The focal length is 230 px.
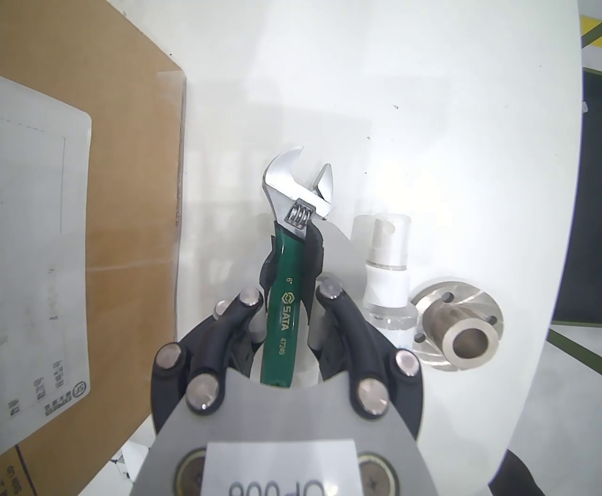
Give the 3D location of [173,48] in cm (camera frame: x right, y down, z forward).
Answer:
(-8.3, -13.1, 14.7)

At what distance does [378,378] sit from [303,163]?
0.121 m

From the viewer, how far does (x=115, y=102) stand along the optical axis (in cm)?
10.2

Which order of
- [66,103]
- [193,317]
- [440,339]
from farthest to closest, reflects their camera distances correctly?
[193,317]
[440,339]
[66,103]

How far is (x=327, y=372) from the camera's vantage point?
8.1 cm

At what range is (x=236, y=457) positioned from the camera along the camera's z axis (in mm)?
44

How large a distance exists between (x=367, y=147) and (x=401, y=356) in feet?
0.375

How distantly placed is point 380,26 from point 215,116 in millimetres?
116

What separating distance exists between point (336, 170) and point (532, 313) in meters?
0.153

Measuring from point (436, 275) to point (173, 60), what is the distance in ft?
0.741

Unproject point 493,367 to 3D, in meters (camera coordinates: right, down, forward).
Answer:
(0.131, 0.085, 0.134)

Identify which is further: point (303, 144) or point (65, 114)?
point (303, 144)

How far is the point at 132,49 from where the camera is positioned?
10.6 cm

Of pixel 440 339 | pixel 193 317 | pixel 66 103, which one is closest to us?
pixel 66 103

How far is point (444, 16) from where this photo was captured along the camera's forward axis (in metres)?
0.118

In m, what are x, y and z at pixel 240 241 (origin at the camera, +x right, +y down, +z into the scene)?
(-0.037, 0.003, 0.156)

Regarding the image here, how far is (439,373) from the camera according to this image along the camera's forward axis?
0.141 m

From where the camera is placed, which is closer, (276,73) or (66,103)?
(66,103)

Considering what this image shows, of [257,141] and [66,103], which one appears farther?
[257,141]

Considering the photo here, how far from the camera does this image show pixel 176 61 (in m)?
0.148

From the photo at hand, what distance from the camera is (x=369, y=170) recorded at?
136 millimetres

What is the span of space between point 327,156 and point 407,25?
90mm

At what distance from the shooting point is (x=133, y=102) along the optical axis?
0.368 feet
